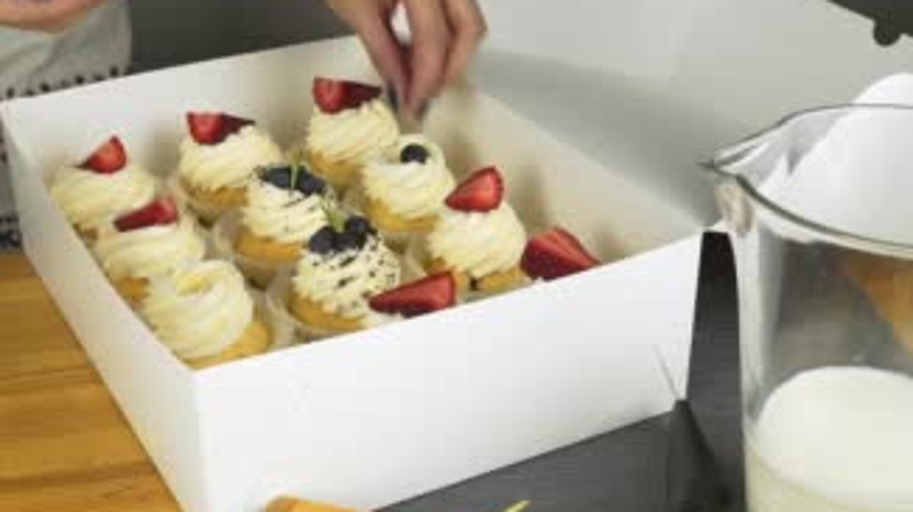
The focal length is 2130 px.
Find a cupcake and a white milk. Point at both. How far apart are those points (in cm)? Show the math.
Cupcake: pixel (205, 314), depth ≈ 97.2 cm
White milk: pixel (861, 479), depth ≈ 84.0 cm
Gap in the image plane ≈ 28.2 cm
Depth gap = 97.2 − 84.0 = 13.2 cm
Straight-line distance = √(gap in the image plane² + depth gap²) = √(28.2² + 13.2²) = 31.1 cm
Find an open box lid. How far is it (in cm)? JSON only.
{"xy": [656, 40], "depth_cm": 125.9}
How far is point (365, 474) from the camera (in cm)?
91.1
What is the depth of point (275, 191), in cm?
106.6
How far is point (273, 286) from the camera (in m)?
1.049
